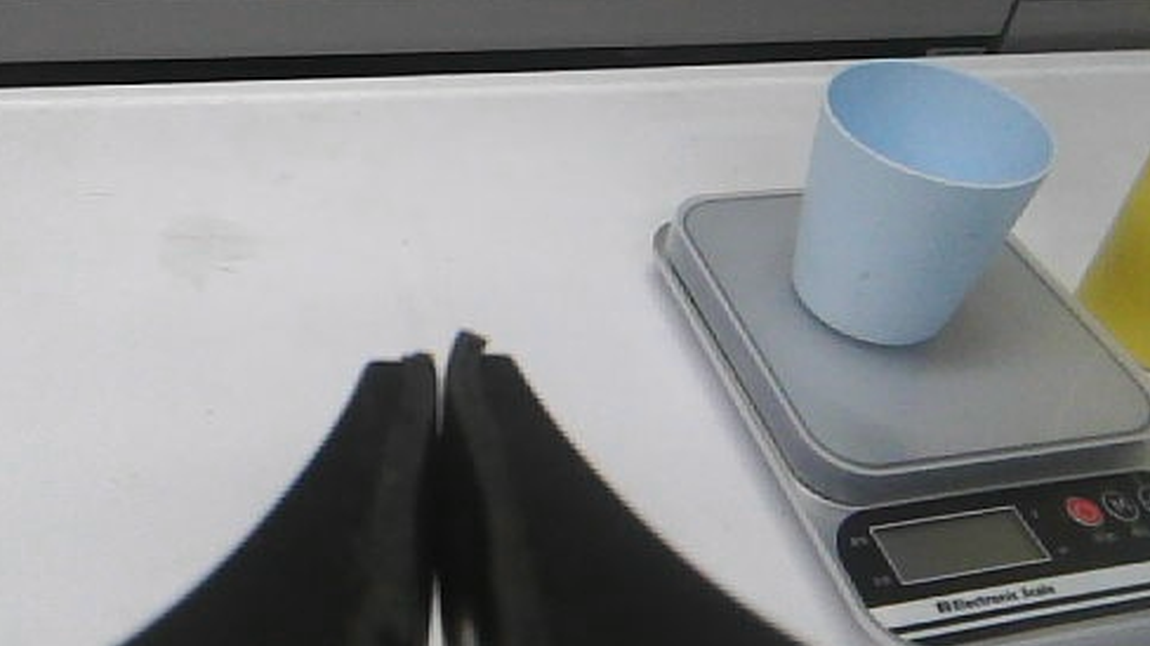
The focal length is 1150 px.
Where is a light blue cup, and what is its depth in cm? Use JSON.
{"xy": [915, 232], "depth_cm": 37.7}
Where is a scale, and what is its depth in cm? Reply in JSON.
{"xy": [1002, 406], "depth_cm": 39.8}
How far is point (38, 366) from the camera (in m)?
0.43
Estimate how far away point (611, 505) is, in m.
0.09
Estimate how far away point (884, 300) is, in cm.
40.0
